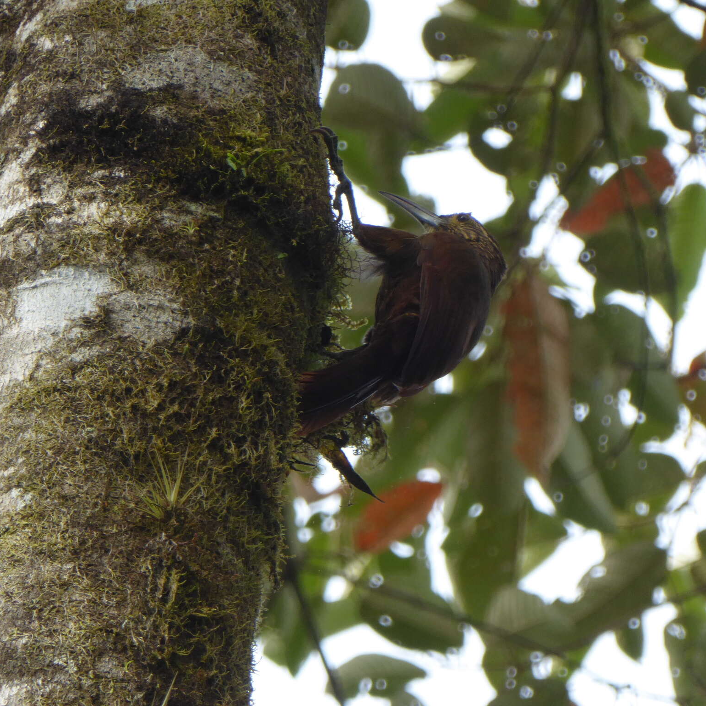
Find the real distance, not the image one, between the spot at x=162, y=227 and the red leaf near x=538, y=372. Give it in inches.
approx 14in
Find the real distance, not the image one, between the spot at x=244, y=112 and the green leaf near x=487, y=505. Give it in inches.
They're about 15in apart.
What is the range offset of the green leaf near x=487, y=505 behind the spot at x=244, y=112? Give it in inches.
It's 10in farther away.
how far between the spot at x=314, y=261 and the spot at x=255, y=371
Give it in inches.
Just about 3in.
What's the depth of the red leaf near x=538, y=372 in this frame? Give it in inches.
It's roughly 35in from the lens.
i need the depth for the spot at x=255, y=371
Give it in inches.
Looks like 24in.
